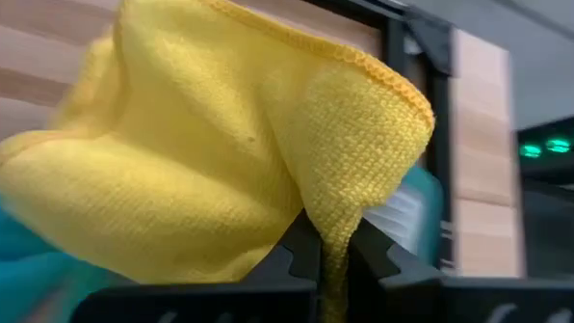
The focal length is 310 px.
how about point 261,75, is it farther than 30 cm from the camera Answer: no
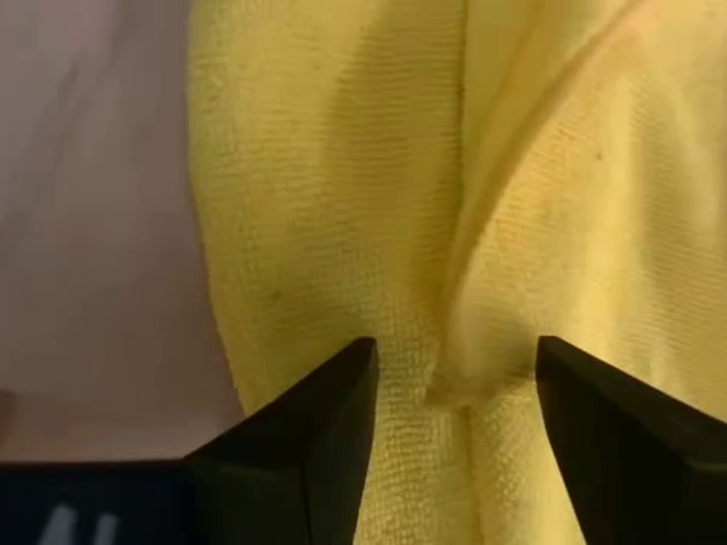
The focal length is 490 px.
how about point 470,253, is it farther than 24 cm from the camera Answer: no
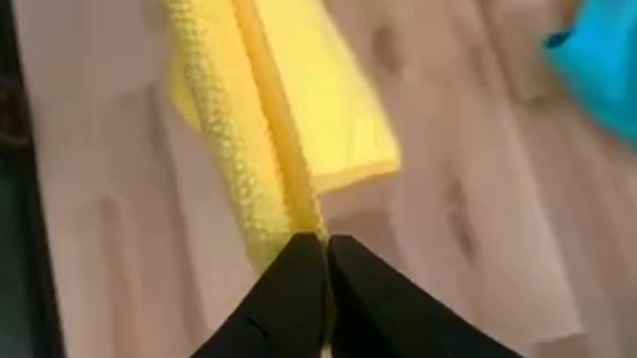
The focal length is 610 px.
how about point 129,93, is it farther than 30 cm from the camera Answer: yes
